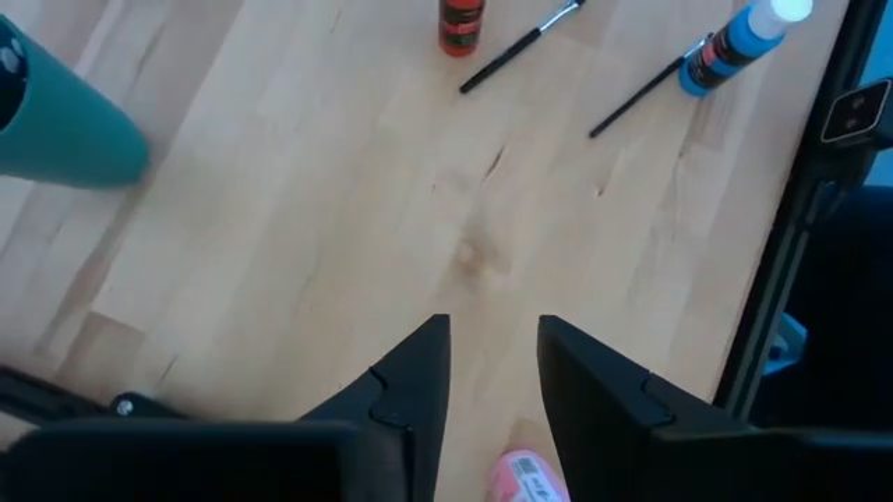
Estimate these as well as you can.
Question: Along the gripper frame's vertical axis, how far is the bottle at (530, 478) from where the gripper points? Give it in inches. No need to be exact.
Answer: Down 7 inches

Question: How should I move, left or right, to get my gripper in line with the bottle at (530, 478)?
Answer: Right

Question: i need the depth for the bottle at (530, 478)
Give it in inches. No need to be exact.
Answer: About 11 inches

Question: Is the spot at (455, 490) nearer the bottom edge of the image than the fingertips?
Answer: Yes

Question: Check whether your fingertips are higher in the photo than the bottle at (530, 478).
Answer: Yes

